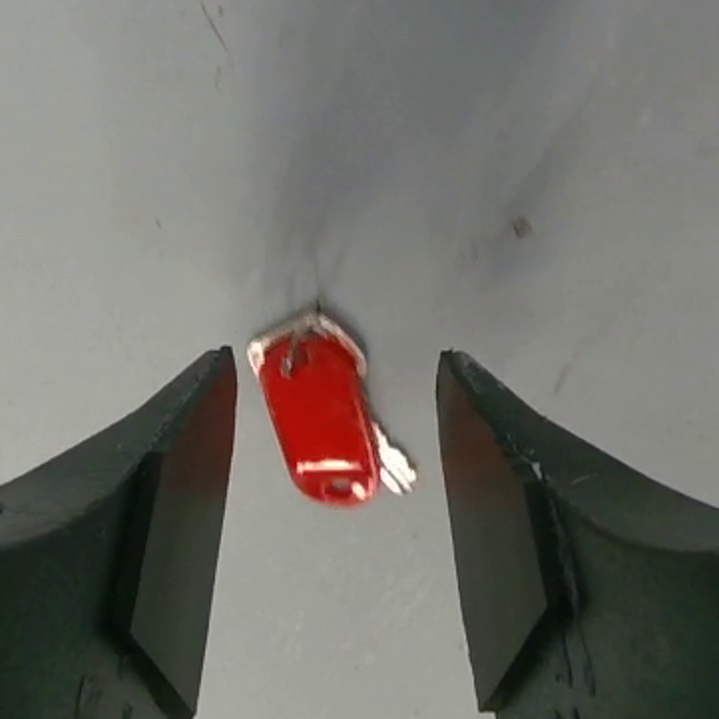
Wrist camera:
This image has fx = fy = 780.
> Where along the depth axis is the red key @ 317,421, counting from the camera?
The red key @ 317,421 appears at a camera distance of 17.7 centimeters.
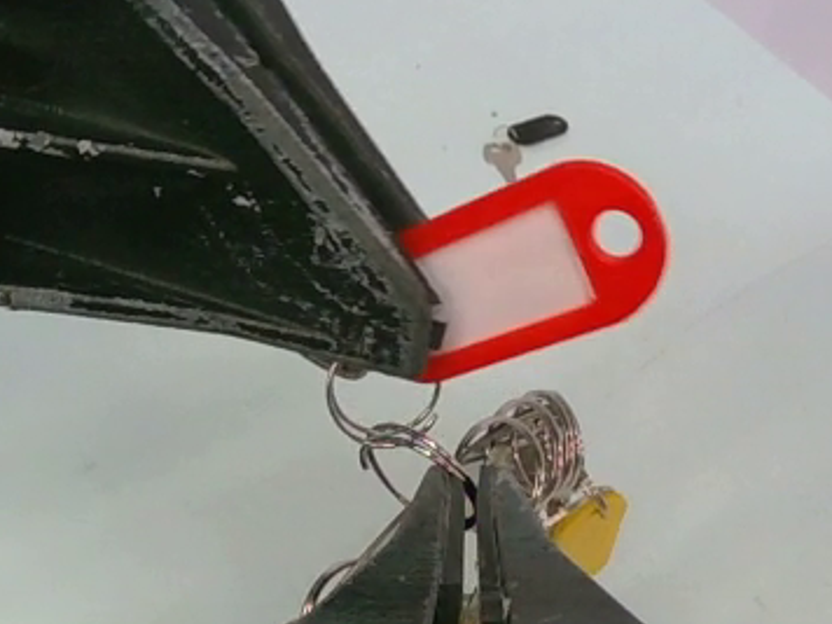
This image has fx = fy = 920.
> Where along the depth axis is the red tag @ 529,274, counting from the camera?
The red tag @ 529,274 appears at a camera distance of 12.3 centimeters.
